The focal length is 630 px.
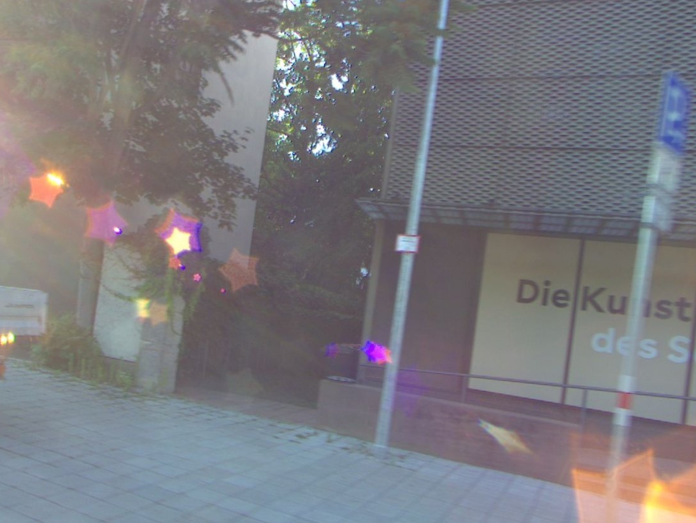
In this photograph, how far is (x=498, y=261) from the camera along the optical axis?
11.0m

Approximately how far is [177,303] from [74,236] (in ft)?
20.2

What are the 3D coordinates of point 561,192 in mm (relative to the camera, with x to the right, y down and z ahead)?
(3133, -966, 10151)

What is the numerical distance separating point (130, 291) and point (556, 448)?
650 cm

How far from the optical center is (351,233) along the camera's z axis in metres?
31.2

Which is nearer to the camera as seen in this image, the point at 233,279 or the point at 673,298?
the point at 673,298

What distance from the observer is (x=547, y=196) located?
1014 cm

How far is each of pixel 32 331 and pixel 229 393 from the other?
579 centimetres

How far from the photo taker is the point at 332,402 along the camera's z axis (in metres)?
8.36

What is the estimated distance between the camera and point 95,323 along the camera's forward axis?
32.8 feet

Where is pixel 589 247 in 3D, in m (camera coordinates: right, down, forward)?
(3.72, -0.19, 10.64)

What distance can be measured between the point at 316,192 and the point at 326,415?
2034 cm

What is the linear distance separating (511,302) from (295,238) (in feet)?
53.3

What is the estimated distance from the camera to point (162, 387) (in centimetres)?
934

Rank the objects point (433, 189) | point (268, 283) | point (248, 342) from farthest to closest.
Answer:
point (268, 283) → point (248, 342) → point (433, 189)

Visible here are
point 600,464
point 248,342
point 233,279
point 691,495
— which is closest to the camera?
point 691,495

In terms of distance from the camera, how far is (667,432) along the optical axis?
9.55 m

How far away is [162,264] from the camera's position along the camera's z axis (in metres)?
9.54

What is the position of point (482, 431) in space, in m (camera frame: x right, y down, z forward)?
(1.57, 1.94, 7.65)

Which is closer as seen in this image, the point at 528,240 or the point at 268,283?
the point at 528,240

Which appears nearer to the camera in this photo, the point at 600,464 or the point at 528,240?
the point at 600,464

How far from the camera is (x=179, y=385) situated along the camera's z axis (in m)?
11.1

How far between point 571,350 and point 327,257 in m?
15.9
